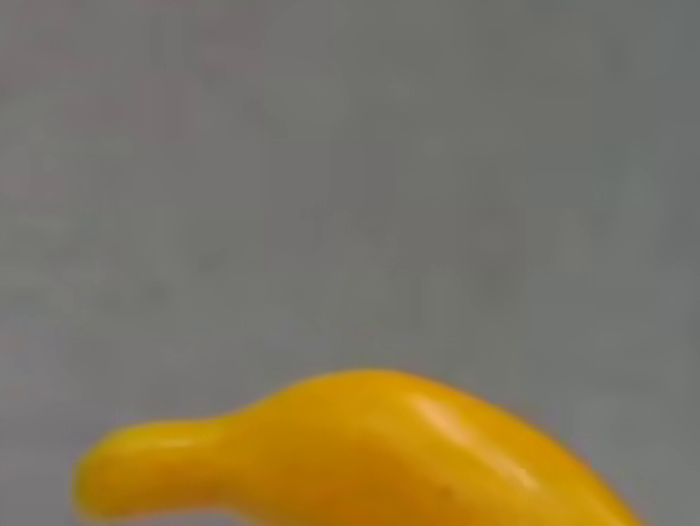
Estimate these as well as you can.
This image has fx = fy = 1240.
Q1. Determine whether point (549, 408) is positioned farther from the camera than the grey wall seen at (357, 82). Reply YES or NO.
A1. YES

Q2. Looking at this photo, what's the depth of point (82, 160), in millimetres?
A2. 521 millimetres

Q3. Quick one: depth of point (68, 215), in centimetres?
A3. 52.5 centimetres

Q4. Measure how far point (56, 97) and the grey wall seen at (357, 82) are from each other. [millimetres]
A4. 129 millimetres

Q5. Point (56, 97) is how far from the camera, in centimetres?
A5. 51.1 centimetres

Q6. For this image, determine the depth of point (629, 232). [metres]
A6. 0.628 metres

